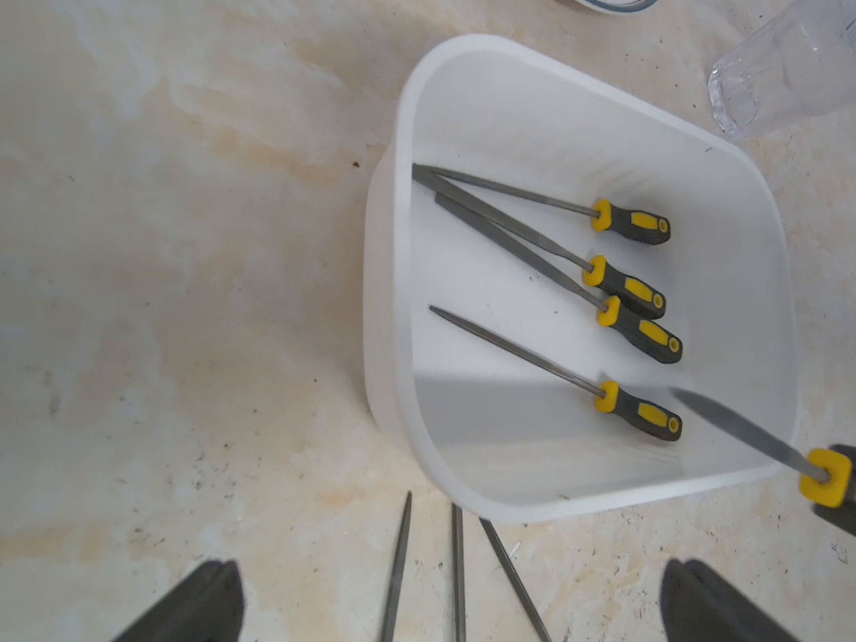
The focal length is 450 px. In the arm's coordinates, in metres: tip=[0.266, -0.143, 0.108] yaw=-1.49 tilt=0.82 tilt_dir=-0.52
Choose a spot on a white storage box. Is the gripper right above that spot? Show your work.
White storage box: at (506, 434)
Going straight down, the gripper lands at: (303, 486)
Error right in the image ≈ 0.098 m
Error up in the image ≈ 0.014 m
Image right, in the arm's axes = (cos(yaw), sin(yaw)) = (cos(-1.49), sin(-1.49)) = (0.081, -0.997)
Image up, in the arm's axes = (-sin(yaw), cos(yaw)) = (0.997, 0.081)
Move = error right · image right + error up · image up = 0.098 · (0.081, -0.997) + 0.014 · (0.997, 0.081) = (0.022, -0.097) m
Target = tip + move = (0.266, -0.143) + (0.022, -0.097) = (0.288, -0.240) m
Distance to move = √(0.022² + (-0.097)²) = 0.099 m
Lined up (within 0.02 m)? 0.099 ≥ 0.02, so no
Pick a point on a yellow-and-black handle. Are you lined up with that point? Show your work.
Yellow-and-black handle: at (641, 226)
Going straight down, the gripper lands at: (303, 486)
Error right in the image ≈ 0.184 m
Error up in the image ≈ 0.123 m
Image right, in the arm's axes = (cos(yaw), sin(yaw)) = (cos(-1.49), sin(-1.49)) = (0.081, -0.997)
Image up, in the arm's axes = (-sin(yaw), cos(yaw)) = (0.997, 0.081)
Move = error right · image right + error up · image up = 0.184 · (0.081, -0.997) + 0.123 · (0.997, 0.081) = (0.138, -0.173) m
Target = tip + move = (0.266, -0.143) + (0.138, -0.173) = (0.404, -0.316) m
Distance to move = √(0.138² + (-0.173)²) = 0.221 m
Lined up (within 0.02 m)? 0.221 ≥ 0.02, so no
